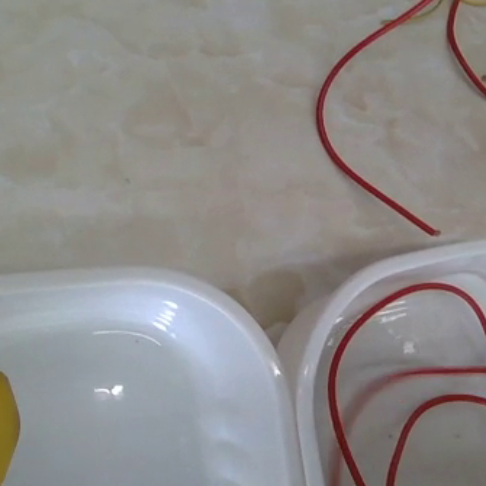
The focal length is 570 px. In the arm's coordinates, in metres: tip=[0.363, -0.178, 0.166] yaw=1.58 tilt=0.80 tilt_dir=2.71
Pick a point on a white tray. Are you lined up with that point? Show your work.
White tray: at (161, 430)
Where the gripper would land if lowered vertically: (150, 367)
Offset right in the picture: about 0.006 m
Offset up in the picture: about -0.023 m
Picture right, in the arm's axes = (cos(yaw), sin(yaw)) = (cos(1.58), sin(1.58)) = (-0.009, 1.000)
Picture up, in the arm's axes = (-sin(yaw), cos(yaw)) = (-1.000, -0.009)
Move = offset right * picture right + offset up * picture up = 0.006 * (-0.009, 1.000) + (-0.023) * (-1.000, -0.009) = (0.023, 0.006) m
Target = tip + move = (0.363, -0.178) + (0.023, 0.006) = (0.386, -0.172) m
Length of the move = sqrt(0.023^2 + 0.006^2) = 0.024 m
Lined up (within 0.02 m)? 0.024 >= 0.02, so no
